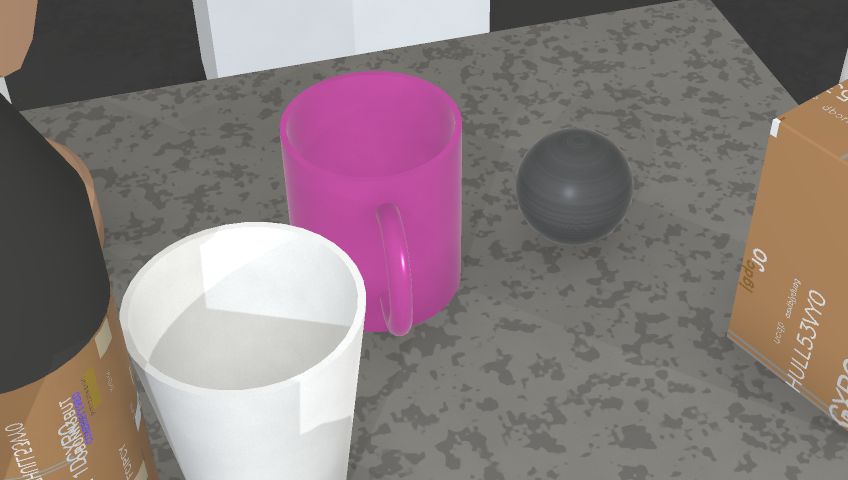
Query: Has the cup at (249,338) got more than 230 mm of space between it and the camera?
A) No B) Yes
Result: B
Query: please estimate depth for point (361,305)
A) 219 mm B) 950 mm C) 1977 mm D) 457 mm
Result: D
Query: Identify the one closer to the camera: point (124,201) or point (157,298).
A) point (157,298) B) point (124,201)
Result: A
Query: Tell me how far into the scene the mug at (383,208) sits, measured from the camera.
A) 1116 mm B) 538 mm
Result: B
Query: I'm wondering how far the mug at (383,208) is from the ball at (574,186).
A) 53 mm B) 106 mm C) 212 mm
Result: B
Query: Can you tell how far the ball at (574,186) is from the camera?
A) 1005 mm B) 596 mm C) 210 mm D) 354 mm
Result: B
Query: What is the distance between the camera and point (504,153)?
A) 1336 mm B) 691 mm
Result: B
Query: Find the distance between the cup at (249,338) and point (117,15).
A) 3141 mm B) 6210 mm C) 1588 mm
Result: C
